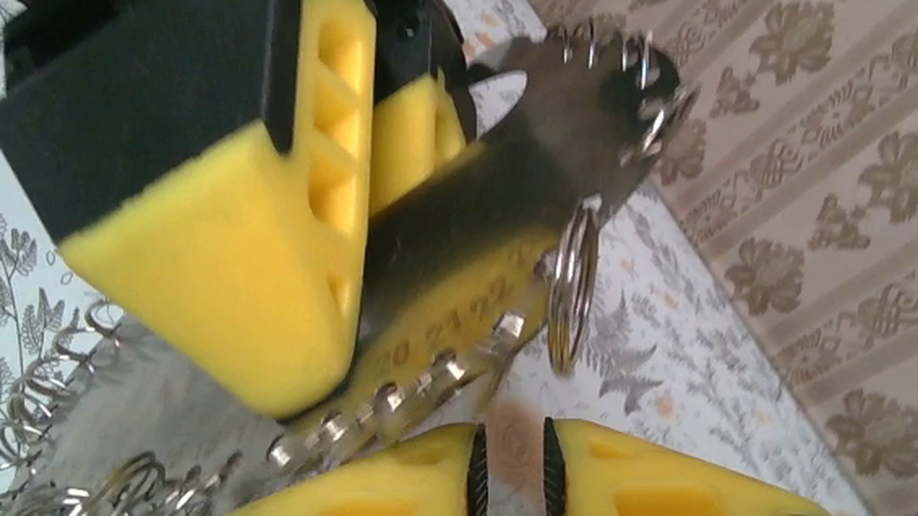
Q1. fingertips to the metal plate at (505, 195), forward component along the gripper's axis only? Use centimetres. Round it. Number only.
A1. 2

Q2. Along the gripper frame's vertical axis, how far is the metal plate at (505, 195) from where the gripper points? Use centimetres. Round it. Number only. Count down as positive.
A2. -3

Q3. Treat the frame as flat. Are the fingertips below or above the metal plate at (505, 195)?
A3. Below.

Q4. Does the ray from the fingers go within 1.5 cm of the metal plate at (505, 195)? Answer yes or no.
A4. No.

